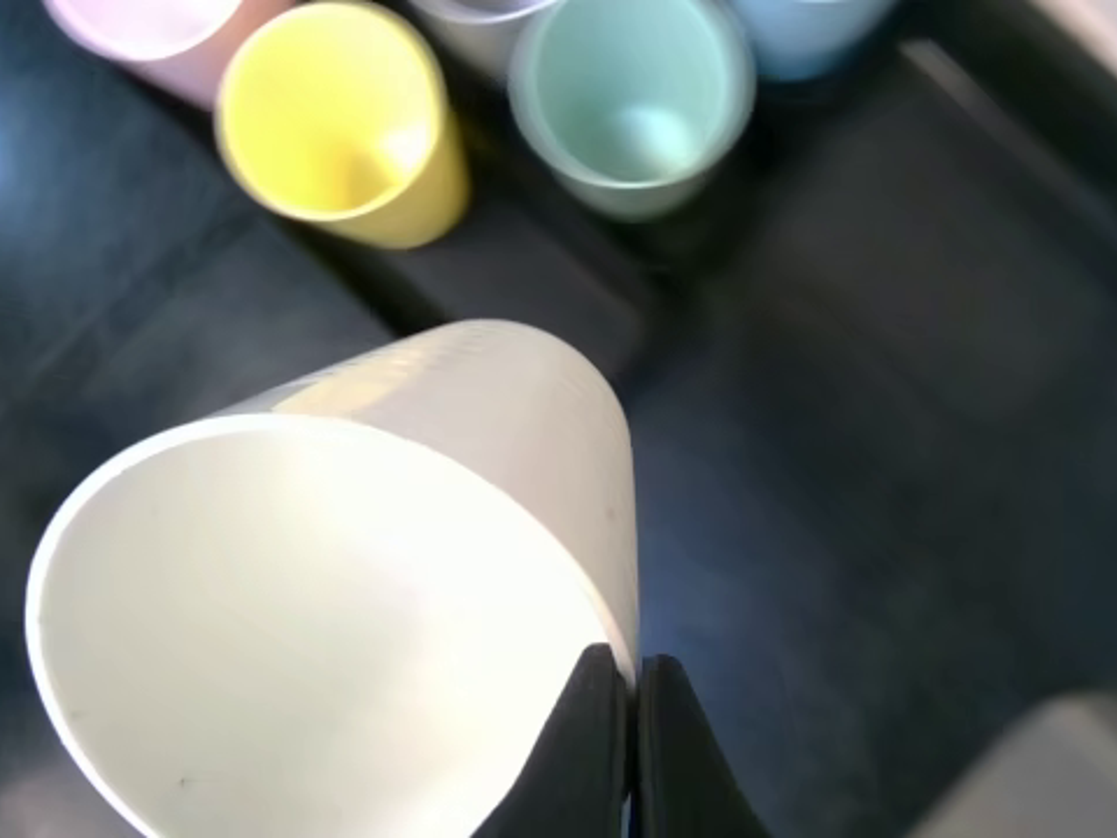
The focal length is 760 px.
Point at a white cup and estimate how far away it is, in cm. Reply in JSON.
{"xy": [333, 573], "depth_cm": 12.9}
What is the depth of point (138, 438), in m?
0.341
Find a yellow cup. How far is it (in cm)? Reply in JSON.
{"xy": [338, 138], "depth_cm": 31.0}
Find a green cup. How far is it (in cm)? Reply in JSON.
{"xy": [634, 68], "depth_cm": 30.1}
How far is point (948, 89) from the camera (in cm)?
33.0
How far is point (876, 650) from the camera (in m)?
0.329
